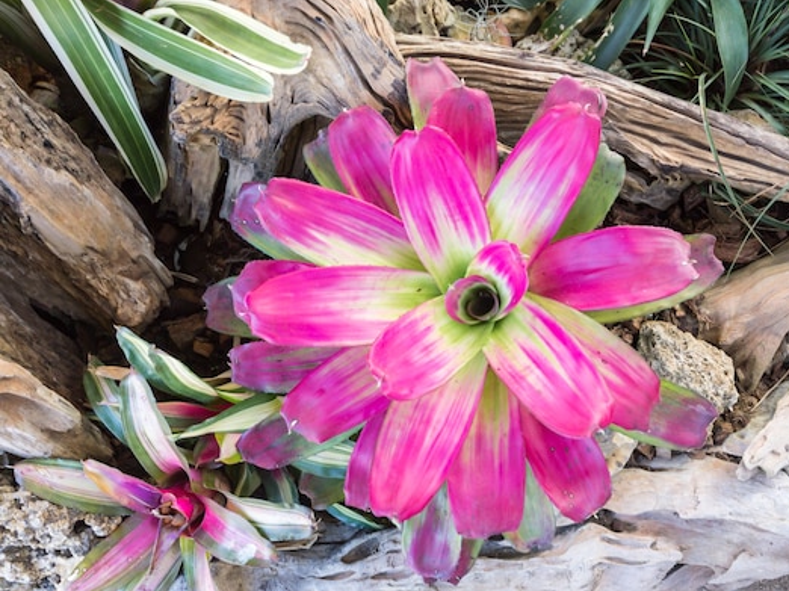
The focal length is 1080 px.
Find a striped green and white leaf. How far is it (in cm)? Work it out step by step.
Pixel: (236, 34)
Edge pixels: (159, 0), (306, 62)
Size in the image = sqrt((306 - 159)^2 + (62 - 0)^2) = 160 px
Physical size: about 11.4 cm
Distance from the camera = focal length * physical size / size in the image = 1080 * 11.4 / 160 = 77.0 cm
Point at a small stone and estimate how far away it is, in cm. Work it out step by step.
Pixel: (689, 363)
Edge pixels: (641, 328), (738, 396)
Size in the image = sqrt((738 - 641)^2 + (396 - 328)^2) = 118 px
Physical size: about 10.2 cm
Distance from the camera = focal length * physical size / size in the image = 1080 * 10.2 / 118 = 93.4 cm
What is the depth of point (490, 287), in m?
0.665
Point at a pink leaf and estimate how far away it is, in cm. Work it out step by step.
Pixel: (334, 304)
Edge pixels: (247, 319), (436, 289)
Size in the image = sqrt((436 - 247)^2 + (319 - 289)^2) = 191 px
Physical size: about 11.9 cm
Distance from the camera = focal length * physical size / size in the image = 1080 * 11.9 / 191 = 67.3 cm
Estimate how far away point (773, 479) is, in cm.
94.6
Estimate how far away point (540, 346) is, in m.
0.664
